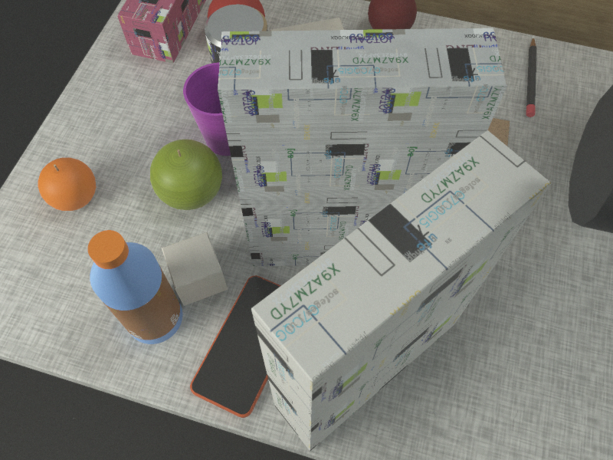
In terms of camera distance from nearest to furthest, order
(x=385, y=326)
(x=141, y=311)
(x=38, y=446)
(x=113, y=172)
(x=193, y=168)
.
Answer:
(x=385, y=326) < (x=141, y=311) < (x=193, y=168) < (x=113, y=172) < (x=38, y=446)

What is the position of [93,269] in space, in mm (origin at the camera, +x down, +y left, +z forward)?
(34, 185, 507)

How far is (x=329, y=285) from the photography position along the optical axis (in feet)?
1.130

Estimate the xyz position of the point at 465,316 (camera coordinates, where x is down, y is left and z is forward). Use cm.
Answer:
(9.4, -17.3, 63.3)

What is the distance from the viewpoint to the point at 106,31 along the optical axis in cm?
83.4

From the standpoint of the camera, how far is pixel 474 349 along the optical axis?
0.616 meters

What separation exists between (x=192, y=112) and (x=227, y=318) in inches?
9.27

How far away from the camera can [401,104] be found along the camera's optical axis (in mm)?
418

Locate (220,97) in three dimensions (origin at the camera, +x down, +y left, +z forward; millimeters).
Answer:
(-93, 60, 408)

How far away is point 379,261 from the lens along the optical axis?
0.352 metres

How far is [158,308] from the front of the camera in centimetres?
55.6

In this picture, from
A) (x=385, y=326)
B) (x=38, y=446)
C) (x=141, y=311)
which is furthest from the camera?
(x=38, y=446)

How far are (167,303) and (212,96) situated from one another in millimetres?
277

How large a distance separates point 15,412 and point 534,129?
4.591 ft

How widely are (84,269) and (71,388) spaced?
99.5cm

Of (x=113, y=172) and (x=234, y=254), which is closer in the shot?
(x=234, y=254)

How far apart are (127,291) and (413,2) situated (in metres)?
0.543

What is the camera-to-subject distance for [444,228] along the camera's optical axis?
362 mm

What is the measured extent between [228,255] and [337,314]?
0.349m

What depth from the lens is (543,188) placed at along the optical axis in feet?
1.234

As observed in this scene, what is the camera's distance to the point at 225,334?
0.615m

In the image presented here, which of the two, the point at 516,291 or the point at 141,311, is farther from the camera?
the point at 516,291

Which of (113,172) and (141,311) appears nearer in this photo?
(141,311)
